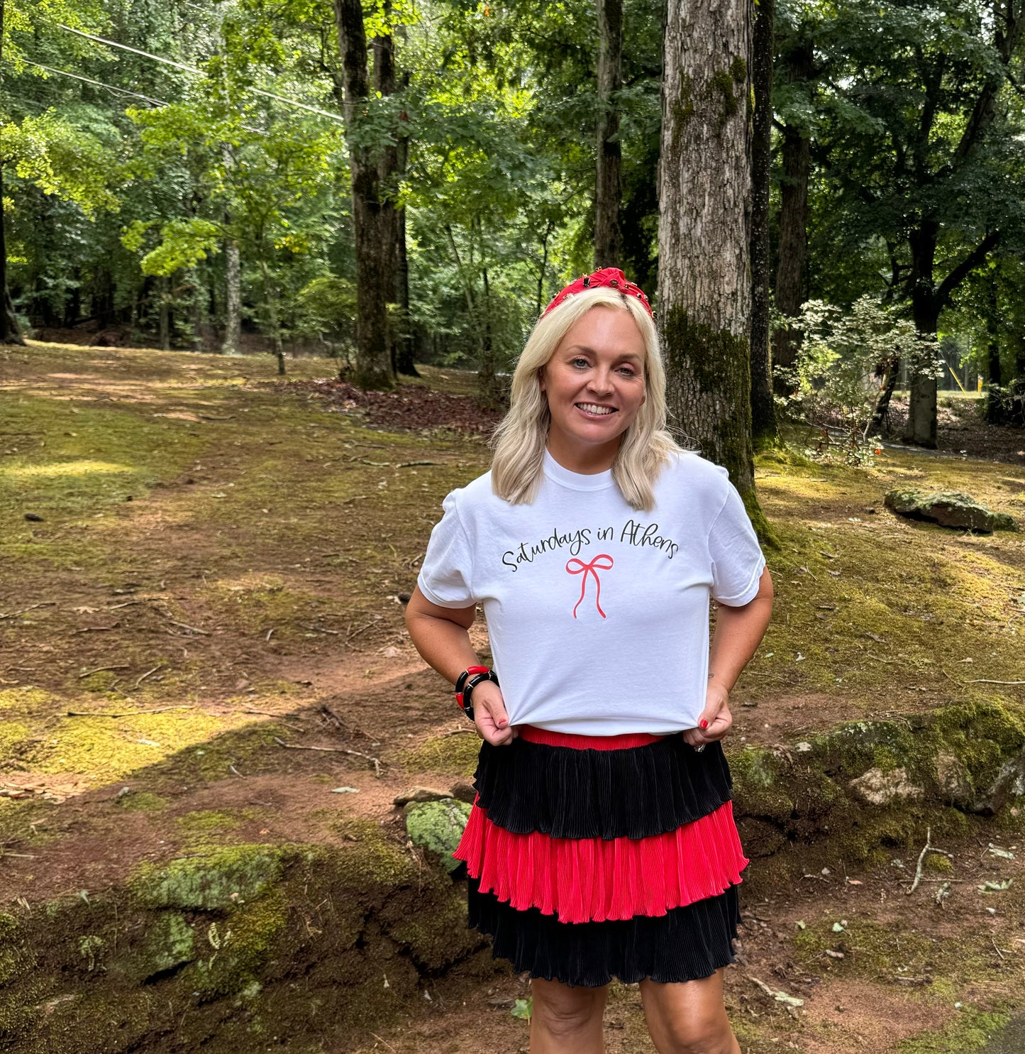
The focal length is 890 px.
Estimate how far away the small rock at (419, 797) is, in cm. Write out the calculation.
Edges: (392, 801), (451, 793)
Physical size: about 22.2 cm
Apparent size = sqrt((451 - 392)^2 + (801 - 793)^2) = 60 px
Distance = focal length * physical size / apparent size = 890 * 22.2 / 60 = 329.3 cm
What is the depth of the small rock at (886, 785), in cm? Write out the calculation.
Edges: (858, 797), (922, 787)
Physical size: about 28.9 cm
Apparent size = sqrt((922 - 858)^2 + (797 - 787)^2) = 65 px
Distance = focal length * physical size / apparent size = 890 * 28.9 / 65 = 395.7 cm
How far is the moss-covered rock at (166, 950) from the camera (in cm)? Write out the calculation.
Edges: (165, 913), (165, 974)
Physical size: about 18.5 cm
Apparent size = 974 - 913 = 61 px
Distance = focal length * physical size / apparent size = 890 * 18.5 / 61 = 269.9 cm
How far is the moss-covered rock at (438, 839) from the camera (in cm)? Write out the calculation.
Edges: (449, 798), (449, 872)
Physical size: about 26.5 cm
Apparent size = 872 - 798 = 74 px
Distance = focal length * physical size / apparent size = 890 * 26.5 / 74 = 318.7 cm
